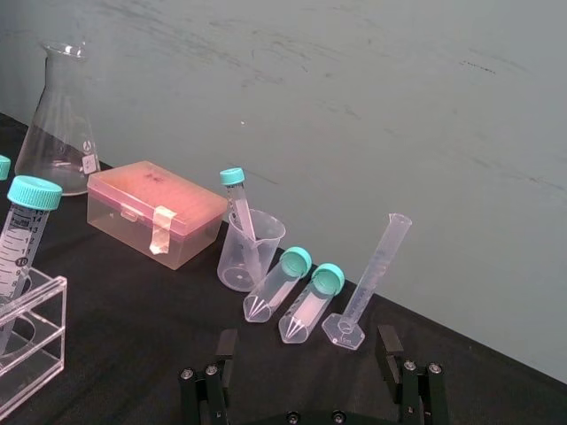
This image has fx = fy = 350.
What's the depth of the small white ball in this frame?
Not in frame
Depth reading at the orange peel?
Not in frame
